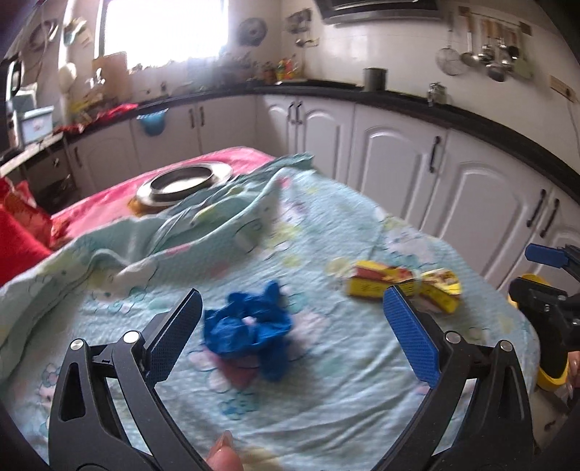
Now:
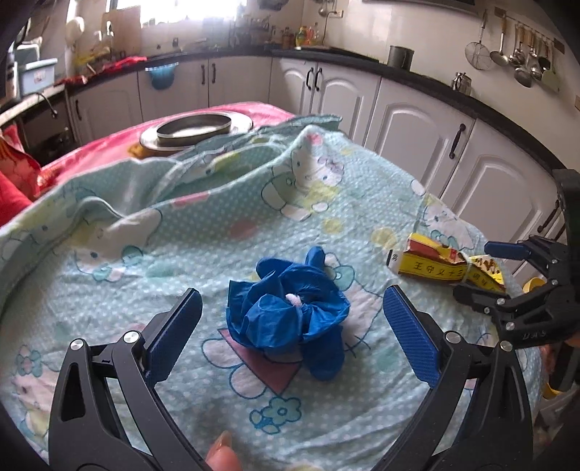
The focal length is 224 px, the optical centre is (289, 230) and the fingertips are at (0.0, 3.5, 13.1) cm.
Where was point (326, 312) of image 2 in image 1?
[272, 329]
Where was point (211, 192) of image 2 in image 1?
[193, 243]
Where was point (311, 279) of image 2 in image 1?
[262, 306]
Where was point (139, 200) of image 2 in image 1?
[139, 251]
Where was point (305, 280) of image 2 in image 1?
[258, 306]
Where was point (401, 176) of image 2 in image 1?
[365, 205]
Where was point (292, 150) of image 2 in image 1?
[260, 198]
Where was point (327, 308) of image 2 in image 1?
[274, 326]
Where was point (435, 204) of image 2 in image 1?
[396, 227]
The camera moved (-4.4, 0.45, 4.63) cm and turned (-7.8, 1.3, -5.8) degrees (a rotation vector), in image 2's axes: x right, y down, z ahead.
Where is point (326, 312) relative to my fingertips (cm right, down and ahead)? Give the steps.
In image 1: (272, 329)
Lens distortion: small
With the camera's turn undone = (272, 329) rotated by (7.8, -1.3, 5.8) degrees = (260, 292)
Shift in x = 260 - 326 = -66 px
Pixels from centre = 260 - 289 = -29 px
Depth = (focal length * move right - pixels from centre * move ahead) / shift = (224 * (-4.4) - (-29) * 4.63) / (-66) = (-985.6 - (-134.27)) / (-66) = -851.33 / (-66) = 12.9 cm
Right of the camera: about 2.3 cm
Down from the camera: about 5.0 cm
Offset = (right, down, depth) - fingertips = (2.3, 5.0, 12.9) - (0.0, 3.5, 13.1) = (2.3, 1.5, -0.2) cm
Is that point where the fingertips would close? maybe
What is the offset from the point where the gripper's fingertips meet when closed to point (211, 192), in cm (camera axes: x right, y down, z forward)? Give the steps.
In image 1: (193, 243)
Lens distortion: too large to triangulate
Depth by eye: about 17.9 cm
Right of the camera: about -6.6 cm
Down from the camera: about -3.2 cm
Offset = (right, down, depth) - fingertips = (-6.6, -3.2, 17.9) - (0.0, 3.5, 13.1) = (-6.6, -6.7, 4.8) cm
Is that point where the fingertips would close? no
